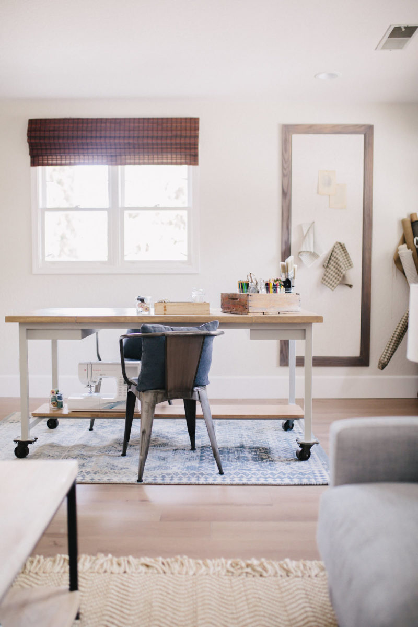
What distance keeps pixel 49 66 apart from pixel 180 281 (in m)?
1.90

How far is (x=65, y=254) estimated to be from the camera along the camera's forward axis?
411 cm

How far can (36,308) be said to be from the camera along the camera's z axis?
161 inches

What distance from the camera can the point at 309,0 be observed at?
97.6 inches

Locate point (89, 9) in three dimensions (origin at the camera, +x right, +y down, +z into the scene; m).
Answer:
(-0.67, -1.70, 2.57)

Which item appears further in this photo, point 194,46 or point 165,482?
point 194,46

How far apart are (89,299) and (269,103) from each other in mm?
2317

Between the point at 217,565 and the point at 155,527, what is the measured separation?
366 mm

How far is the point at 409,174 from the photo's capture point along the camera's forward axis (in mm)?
4012

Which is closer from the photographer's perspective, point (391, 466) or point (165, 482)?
point (391, 466)

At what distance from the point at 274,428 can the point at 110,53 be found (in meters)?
2.80

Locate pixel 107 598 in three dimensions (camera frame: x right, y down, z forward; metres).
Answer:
(-0.32, 0.91, 1.46)

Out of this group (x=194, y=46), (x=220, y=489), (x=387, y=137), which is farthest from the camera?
(x=387, y=137)

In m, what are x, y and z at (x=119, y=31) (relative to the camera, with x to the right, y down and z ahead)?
(-0.55, -1.73, 2.82)

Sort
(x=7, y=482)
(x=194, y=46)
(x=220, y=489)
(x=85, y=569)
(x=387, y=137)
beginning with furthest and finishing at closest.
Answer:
(x=387, y=137) → (x=194, y=46) → (x=220, y=489) → (x=85, y=569) → (x=7, y=482)

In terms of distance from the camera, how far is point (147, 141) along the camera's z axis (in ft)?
12.8

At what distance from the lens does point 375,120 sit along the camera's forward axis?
13.0 ft

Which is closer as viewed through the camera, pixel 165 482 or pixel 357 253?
pixel 165 482

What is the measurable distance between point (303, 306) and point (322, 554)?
2.94 m

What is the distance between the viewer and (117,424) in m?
3.32

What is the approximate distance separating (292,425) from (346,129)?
8.38 feet

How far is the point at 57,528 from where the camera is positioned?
188 centimetres

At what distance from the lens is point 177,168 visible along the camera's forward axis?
4035 millimetres
